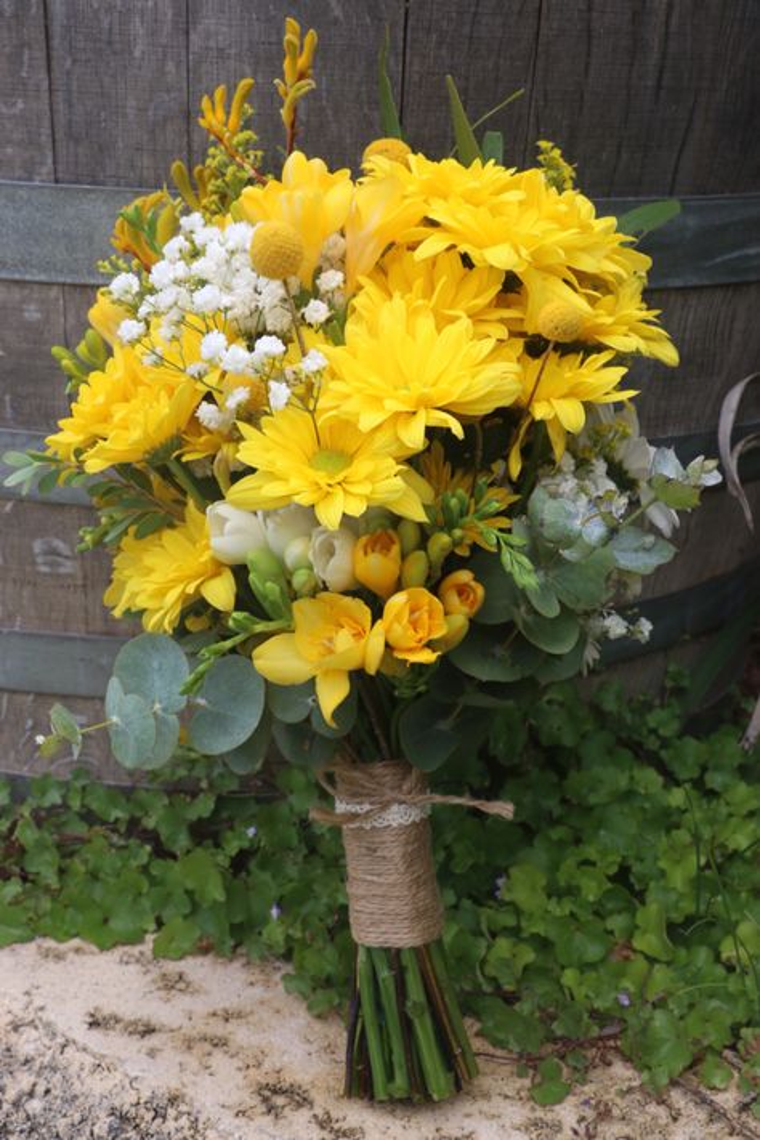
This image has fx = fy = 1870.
Prompt: what is distance of the round eucalyptus leaf located at column 226, row 706 to the camera
Measure in inches.
Response: 36.5 in

Prompt: what is distance of the bundle of stems to the camera
Measure in inches.
Response: 41.2 in

Prompt: what is distance of the jute twine located at column 390, row 848 to the camera
Measure in inches.
Response: 40.9 in

Prompt: what is distance of the flower stem located at column 372, row 1025 to the camera
Measure in inches.
Response: 41.1 in

Prompt: what is distance of the yellow chrysanthemum bloom located at column 323, row 468 to the camera
Measure in inches.
Response: 34.5 in

Prompt: what is distance of the yellow petal cluster located at column 169, row 574 to the camera
Measure in inches.
Response: 36.5 in

Prompt: Need to know how long the round eucalyptus leaf located at column 226, row 706 is before moving on. Measure in inches.
Response: 2.0 in

Prompt: Is the bundle of stems's width bigger than 1 in?
Response: Yes

